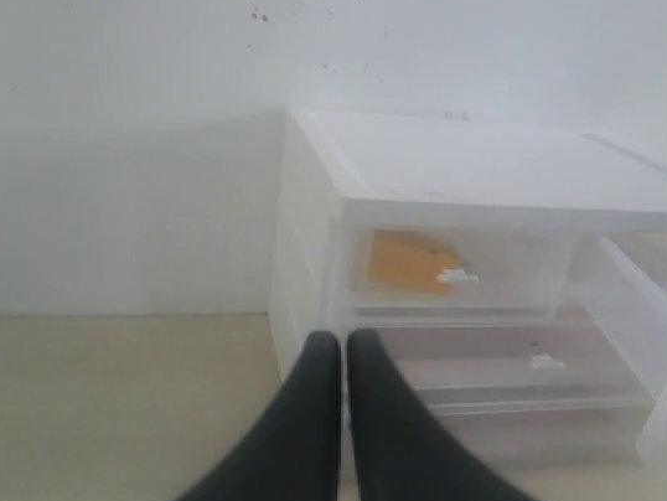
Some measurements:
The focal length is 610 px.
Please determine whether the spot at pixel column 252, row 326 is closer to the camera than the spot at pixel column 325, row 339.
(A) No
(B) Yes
A
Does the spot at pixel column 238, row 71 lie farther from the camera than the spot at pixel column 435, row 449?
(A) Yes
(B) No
A
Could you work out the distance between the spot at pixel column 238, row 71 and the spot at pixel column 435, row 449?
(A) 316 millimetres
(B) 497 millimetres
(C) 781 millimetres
B
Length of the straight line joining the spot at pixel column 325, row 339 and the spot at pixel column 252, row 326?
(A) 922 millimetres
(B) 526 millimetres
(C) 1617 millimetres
B
